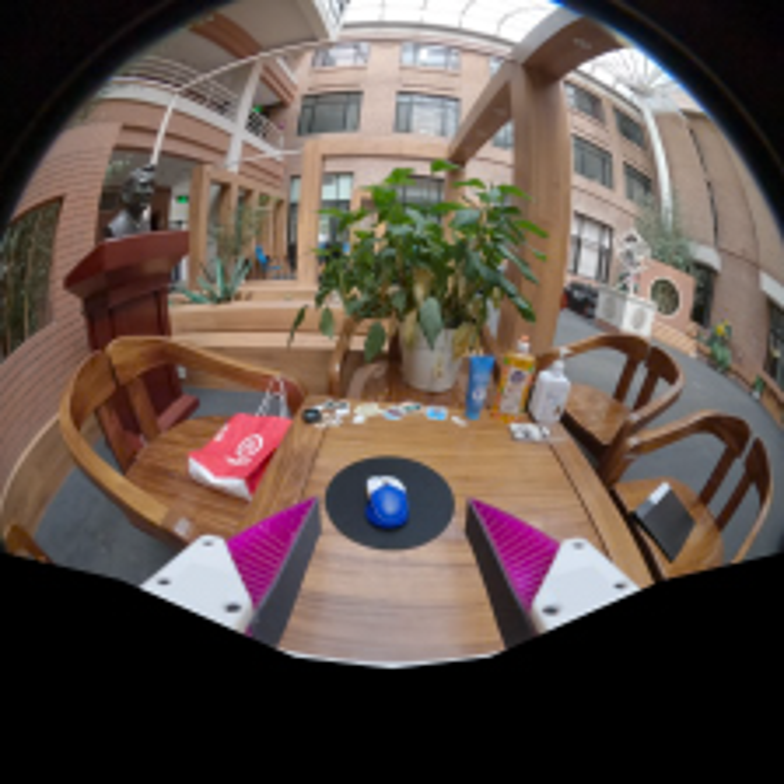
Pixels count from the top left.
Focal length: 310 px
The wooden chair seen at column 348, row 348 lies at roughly forty-seven inches from the camera.
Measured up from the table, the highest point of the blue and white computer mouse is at two inches.
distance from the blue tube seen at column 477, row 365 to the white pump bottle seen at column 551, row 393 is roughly eight inches
